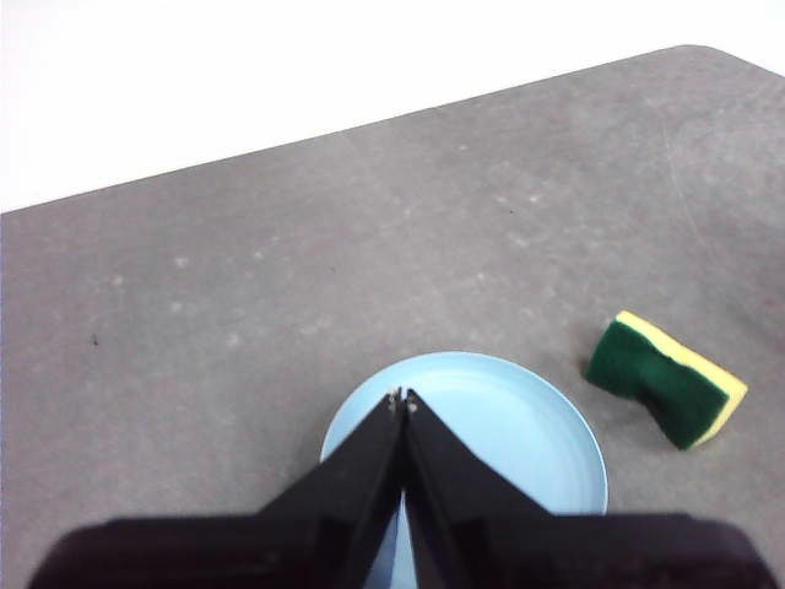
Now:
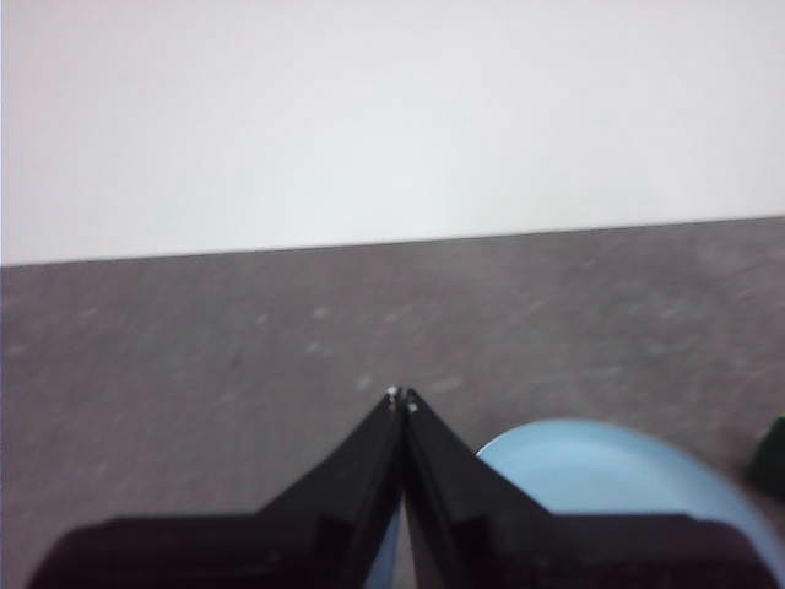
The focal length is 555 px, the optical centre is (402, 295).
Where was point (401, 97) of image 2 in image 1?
out of view
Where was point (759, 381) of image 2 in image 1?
[612, 264]
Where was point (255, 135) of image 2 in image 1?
[57, 61]
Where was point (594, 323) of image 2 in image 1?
[463, 223]
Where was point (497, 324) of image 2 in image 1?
[367, 242]
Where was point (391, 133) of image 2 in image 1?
[221, 29]
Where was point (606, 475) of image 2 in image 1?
[463, 400]
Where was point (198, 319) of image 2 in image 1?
[49, 293]
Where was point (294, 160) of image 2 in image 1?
[114, 80]
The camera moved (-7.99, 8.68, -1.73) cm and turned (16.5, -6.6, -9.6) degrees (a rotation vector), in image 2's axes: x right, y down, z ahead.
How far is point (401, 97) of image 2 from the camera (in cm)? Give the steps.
Match in image 1: out of view, so can't triangulate
Estimated depth ~ 74.1 cm
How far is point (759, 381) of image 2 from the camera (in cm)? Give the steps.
Match in image 1: (612, 264)
Lens distortion: small
Without the rotation = (612, 264) rotated by (-16.5, 6.6, 9.6) degrees = (687, 474)
Shift in y = 474 - 381 = 93 px
Pixels from centre = 474 - 295 = 179 px
Depth = (focal length * move down - pixels from centre * move ahead) / shift = (555 * 8.68 - 179 * (-1.73)) / 93 = (4817.4 - (-309.67)) / 93 = 5127.07 / 93 = 55.1 cm
